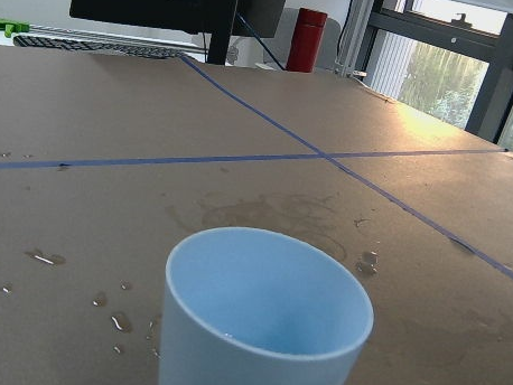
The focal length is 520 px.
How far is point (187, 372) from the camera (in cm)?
17.0
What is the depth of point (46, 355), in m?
0.246
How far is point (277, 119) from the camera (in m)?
0.703
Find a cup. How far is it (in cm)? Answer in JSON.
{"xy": [267, 320], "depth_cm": 22.9}
